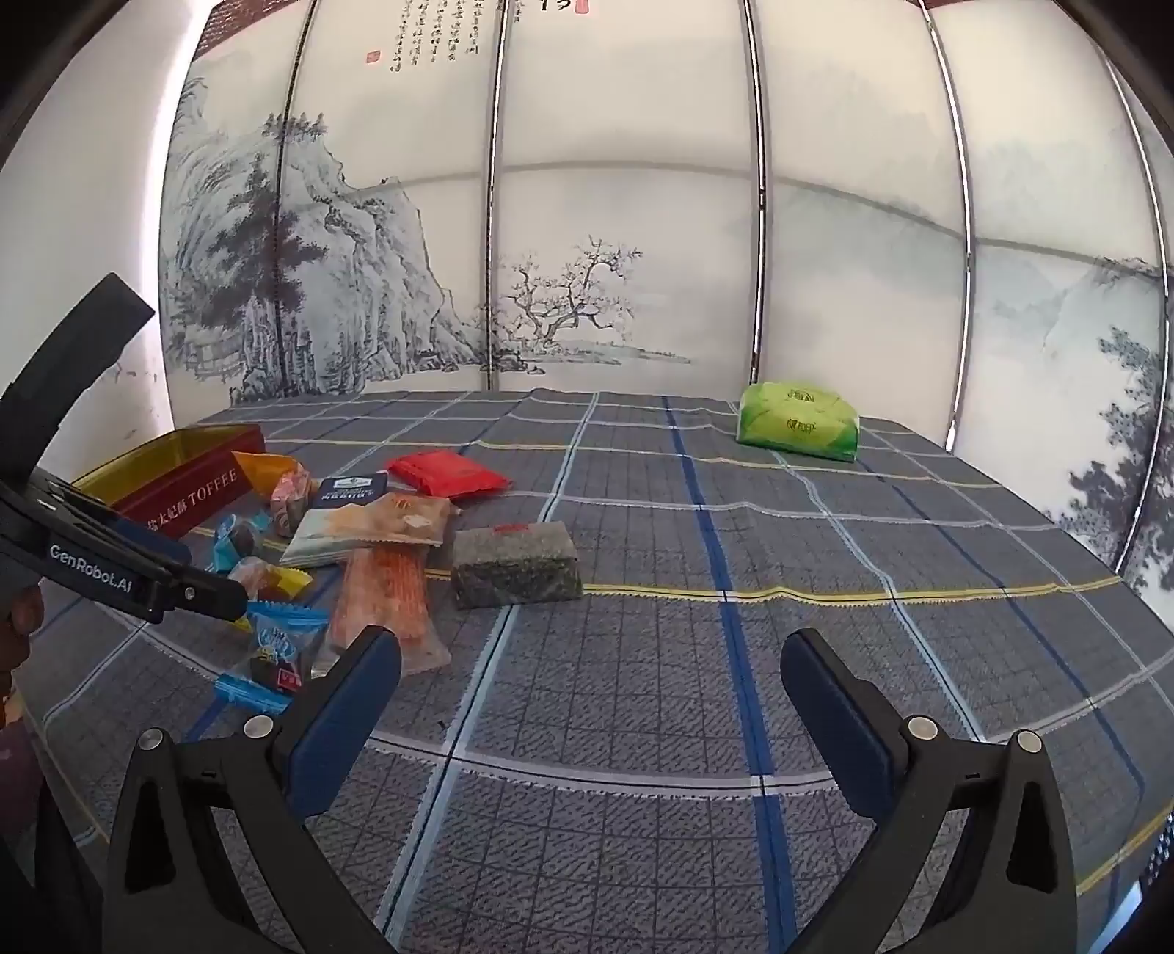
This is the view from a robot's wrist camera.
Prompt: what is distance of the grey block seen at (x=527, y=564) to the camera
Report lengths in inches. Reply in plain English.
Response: The z-distance from the camera to the grey block seen at (x=527, y=564) is 8.4 in.

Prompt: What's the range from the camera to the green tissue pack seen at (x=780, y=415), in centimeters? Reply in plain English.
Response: From the viewpoint of this photo, the green tissue pack seen at (x=780, y=415) is 44.8 cm away.

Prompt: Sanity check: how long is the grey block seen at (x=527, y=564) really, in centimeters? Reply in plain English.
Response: The real-world length of the grey block seen at (x=527, y=564) comes to approximately 6.0 cm.

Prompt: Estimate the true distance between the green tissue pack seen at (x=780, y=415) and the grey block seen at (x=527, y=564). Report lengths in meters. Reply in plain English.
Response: The actual distance between the green tissue pack seen at (x=780, y=415) and the grey block seen at (x=527, y=564) is close to 0.353 m.

